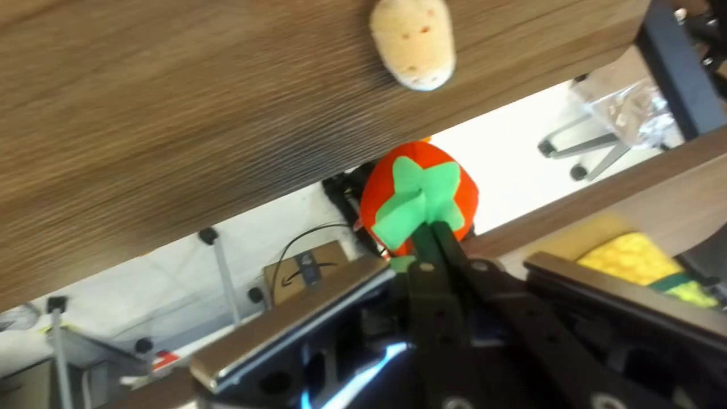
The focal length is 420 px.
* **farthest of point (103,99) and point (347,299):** Point (103,99)
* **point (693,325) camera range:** 0.09 m
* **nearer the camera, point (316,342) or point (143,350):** Point (316,342)
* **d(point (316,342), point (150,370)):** 1.72 m
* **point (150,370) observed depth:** 1.53 m
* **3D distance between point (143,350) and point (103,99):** 1.55 m
